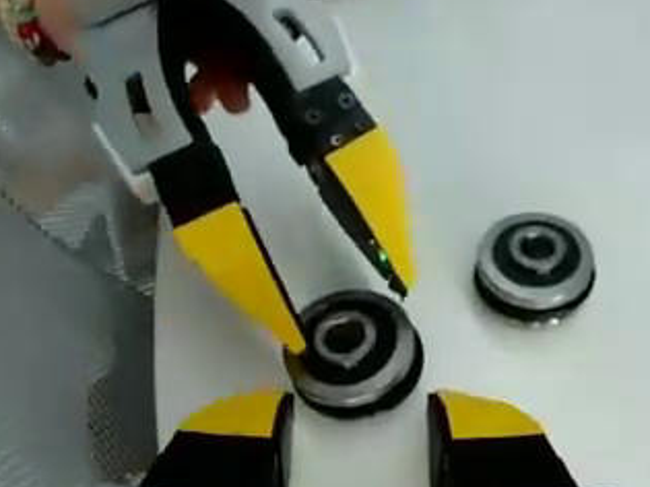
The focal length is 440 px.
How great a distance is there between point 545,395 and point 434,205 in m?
0.102

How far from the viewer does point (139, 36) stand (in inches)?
4.93

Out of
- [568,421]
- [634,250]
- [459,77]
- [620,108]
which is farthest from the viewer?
[459,77]

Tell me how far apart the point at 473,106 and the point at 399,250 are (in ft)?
0.539

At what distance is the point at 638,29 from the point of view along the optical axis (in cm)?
28.5

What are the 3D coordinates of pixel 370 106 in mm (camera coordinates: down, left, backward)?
(-90, -29, -274)

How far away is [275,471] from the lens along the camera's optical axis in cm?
8.3

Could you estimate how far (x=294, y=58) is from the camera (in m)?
0.128

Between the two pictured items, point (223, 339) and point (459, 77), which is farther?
point (459, 77)

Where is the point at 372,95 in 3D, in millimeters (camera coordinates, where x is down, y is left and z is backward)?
(-101, -32, -285)

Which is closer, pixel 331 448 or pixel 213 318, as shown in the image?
pixel 331 448

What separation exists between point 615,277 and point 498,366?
0.060 metres

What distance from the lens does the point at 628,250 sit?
5.74 inches

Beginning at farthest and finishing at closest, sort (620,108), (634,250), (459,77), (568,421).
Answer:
(459,77), (620,108), (634,250), (568,421)

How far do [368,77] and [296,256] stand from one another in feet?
0.588

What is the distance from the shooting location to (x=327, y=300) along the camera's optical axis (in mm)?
146

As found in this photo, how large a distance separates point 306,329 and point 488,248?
2.66 inches

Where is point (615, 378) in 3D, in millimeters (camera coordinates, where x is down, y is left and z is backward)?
(48, -92, -114)

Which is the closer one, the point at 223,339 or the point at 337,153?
the point at 337,153

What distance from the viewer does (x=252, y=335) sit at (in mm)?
167

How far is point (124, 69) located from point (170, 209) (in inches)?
2.02

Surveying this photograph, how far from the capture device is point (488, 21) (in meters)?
0.352

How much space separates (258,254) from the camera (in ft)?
0.396
